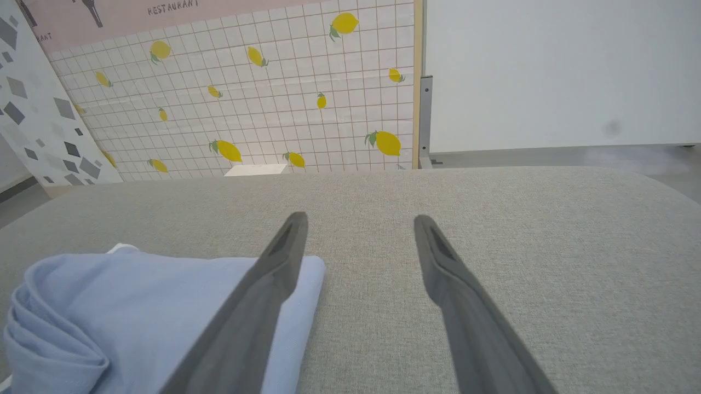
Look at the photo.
Depth to the spot at <78, 280>, please. Answer in a sentence. The camera is 21 cm from the spot at <78, 280>.
Depth to the spot at <571, 324>, please. Answer in a sentence. The camera is 19 cm from the spot at <571, 324>.
Depth to the spot at <414, 59>, please. Answer in a sentence. The camera is 76 cm from the spot at <414, 59>.
Depth to the spot at <235, 112>, please. Answer in a sentence. The camera is 92 cm from the spot at <235, 112>.
Depth to the spot at <480, 220>, please. Answer in a sentence. The camera is 29 cm from the spot at <480, 220>.
Depth to the spot at <170, 192>, please. Answer in a sentence. The camera is 44 cm from the spot at <170, 192>.
How far do you reckon the spot at <480, 220> is from the spot at <549, 17>? Answer in a sentence. It comes to 91 cm.
